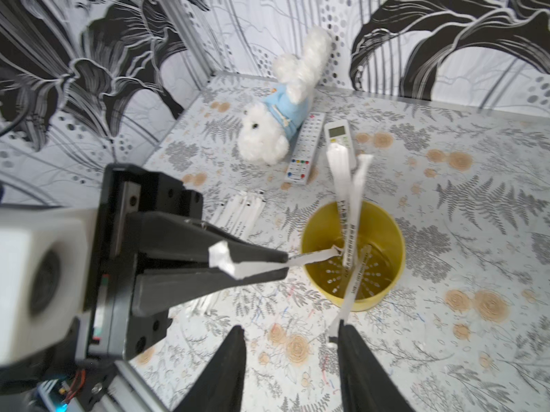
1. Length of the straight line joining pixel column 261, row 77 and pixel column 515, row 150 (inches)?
25.1 inches.
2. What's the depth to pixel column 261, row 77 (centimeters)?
71.1 centimeters.
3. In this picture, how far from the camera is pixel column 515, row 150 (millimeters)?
381 millimeters.
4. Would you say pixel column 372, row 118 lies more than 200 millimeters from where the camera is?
Yes.
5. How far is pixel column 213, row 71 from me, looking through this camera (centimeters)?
84.5 centimeters.
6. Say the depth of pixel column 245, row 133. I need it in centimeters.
49.3 centimeters.
